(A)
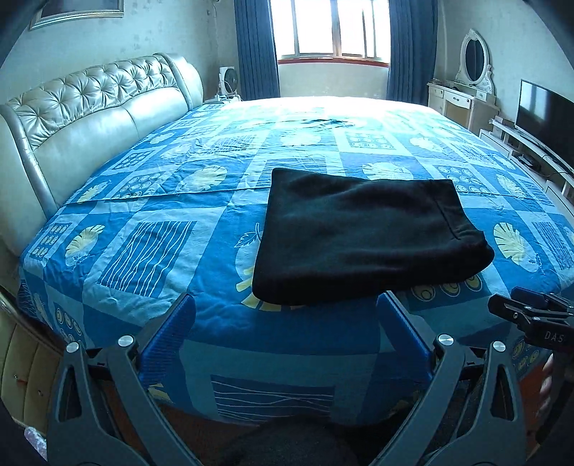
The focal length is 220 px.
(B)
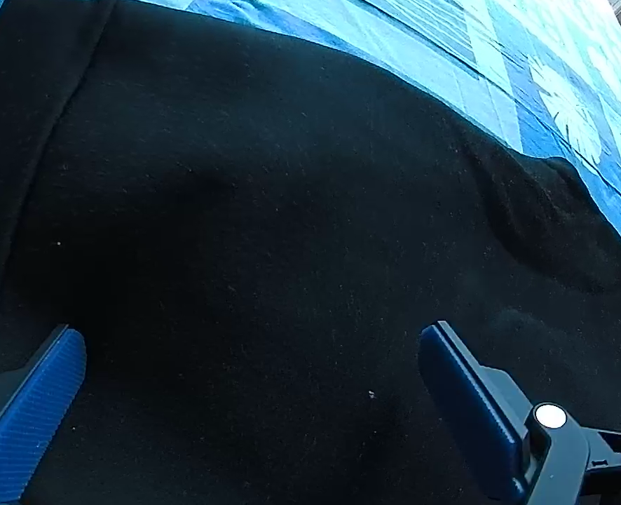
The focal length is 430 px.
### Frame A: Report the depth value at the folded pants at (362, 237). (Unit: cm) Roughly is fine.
23 cm.

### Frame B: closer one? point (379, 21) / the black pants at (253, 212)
The black pants at (253, 212), by the look of it.

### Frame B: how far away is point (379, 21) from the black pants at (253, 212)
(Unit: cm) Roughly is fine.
Around 18 cm.

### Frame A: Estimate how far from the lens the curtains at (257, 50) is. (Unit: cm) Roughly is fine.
Its depth is about 210 cm.

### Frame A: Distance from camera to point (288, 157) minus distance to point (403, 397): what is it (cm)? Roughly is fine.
It's 35 cm deeper.

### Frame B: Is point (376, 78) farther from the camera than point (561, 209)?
no

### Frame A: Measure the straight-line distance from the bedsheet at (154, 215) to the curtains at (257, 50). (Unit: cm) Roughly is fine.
About 285 cm apart.

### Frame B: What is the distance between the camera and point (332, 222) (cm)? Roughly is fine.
It's about 13 cm away.

